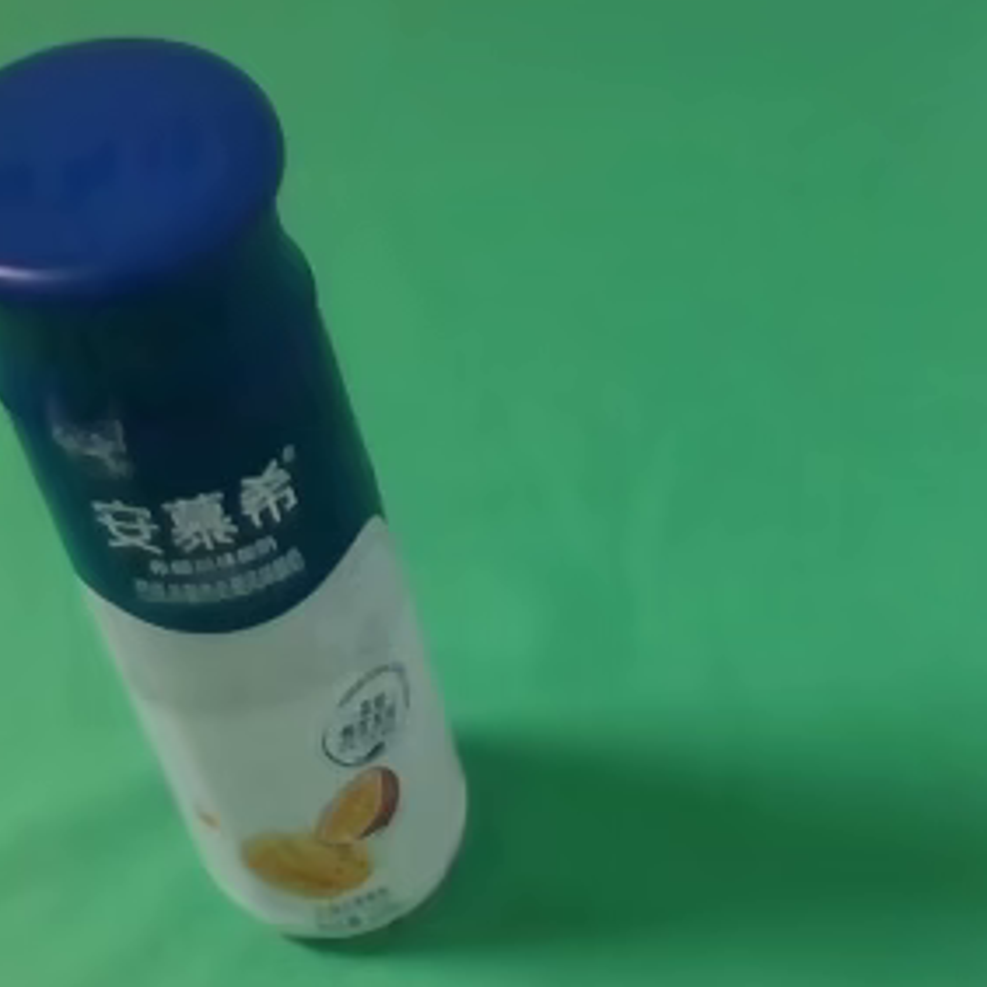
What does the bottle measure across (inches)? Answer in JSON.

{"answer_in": 1.8}

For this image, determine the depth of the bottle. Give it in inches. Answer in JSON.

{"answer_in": 10.7}

